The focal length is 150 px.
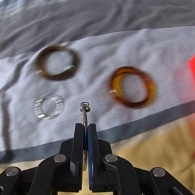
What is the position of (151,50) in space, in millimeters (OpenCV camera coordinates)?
(111, -95, 289)

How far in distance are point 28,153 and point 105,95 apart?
0.153 m

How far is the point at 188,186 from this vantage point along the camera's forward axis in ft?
0.633

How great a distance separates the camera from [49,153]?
209 millimetres

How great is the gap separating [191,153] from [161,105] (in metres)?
0.103

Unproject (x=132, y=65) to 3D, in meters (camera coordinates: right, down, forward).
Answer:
(0.065, -0.059, 0.274)

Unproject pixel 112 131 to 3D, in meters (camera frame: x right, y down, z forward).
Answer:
(0.023, 0.051, 0.226)

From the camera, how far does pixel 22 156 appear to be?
0.671 feet

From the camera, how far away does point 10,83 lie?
0.797 feet

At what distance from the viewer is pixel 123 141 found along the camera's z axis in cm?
22.1

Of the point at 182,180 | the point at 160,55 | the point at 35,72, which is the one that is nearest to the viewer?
the point at 182,180

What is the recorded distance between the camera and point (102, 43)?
286mm

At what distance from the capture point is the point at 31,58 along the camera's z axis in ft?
0.866

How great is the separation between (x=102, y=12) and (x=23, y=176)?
35.8cm

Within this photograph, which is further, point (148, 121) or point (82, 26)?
point (82, 26)

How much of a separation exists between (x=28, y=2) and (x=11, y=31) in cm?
11.8

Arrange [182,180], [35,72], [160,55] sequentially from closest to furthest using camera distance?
[182,180]
[35,72]
[160,55]

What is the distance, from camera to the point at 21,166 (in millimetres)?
198

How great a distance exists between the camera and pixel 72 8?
324 millimetres

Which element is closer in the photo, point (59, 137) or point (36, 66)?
point (59, 137)

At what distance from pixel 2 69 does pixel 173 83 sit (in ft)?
1.077

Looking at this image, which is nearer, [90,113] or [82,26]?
[90,113]

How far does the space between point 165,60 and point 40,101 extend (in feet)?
0.822
